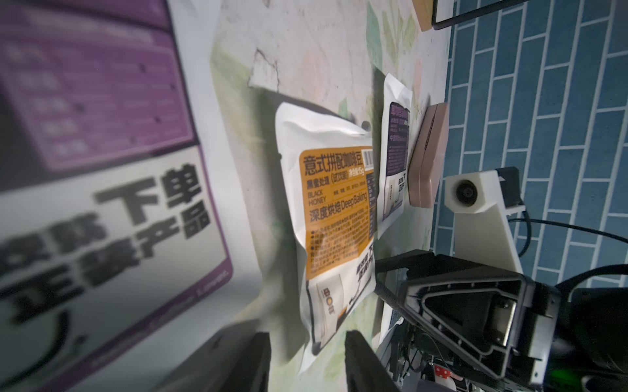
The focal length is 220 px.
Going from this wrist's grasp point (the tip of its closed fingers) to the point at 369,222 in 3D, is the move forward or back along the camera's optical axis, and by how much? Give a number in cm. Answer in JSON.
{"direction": "forward", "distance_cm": 5.0}

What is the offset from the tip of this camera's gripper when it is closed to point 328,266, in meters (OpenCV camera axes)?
(0.011, -0.024, 0.017)

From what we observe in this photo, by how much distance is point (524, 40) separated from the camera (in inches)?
18.46

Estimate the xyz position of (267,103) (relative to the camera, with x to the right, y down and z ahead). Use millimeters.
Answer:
(-16, -39, 85)

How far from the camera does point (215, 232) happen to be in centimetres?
7.2

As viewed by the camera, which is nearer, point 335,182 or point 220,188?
point 220,188

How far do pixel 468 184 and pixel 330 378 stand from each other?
179mm

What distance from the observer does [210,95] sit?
6.6 cm

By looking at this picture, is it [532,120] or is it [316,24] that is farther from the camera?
[532,120]

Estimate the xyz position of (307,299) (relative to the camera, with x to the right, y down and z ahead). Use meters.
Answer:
(0.000, 0.039, 0.103)

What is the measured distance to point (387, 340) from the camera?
295 mm

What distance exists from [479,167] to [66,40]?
0.692 metres

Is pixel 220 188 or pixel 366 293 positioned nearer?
pixel 220 188

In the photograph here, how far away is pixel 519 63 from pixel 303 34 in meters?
0.638

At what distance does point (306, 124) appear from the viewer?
0.331 feet

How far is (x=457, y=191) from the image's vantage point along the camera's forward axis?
0.625 ft

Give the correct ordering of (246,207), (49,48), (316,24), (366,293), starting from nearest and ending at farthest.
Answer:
(49,48), (246,207), (316,24), (366,293)

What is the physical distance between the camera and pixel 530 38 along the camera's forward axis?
0.464 m

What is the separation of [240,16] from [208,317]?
3.67 inches

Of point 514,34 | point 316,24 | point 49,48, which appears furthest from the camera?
point 514,34

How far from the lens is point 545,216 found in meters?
0.488

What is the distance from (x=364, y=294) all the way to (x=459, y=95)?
599 millimetres

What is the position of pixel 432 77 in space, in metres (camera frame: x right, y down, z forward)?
(0.211, -0.208, 0.370)

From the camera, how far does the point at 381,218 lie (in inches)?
7.96

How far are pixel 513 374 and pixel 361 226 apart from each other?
0.456 ft

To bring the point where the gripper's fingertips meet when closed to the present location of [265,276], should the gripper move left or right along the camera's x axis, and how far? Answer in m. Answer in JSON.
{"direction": "left", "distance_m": 0.018}

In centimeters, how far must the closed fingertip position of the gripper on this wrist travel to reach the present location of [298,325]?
2.4
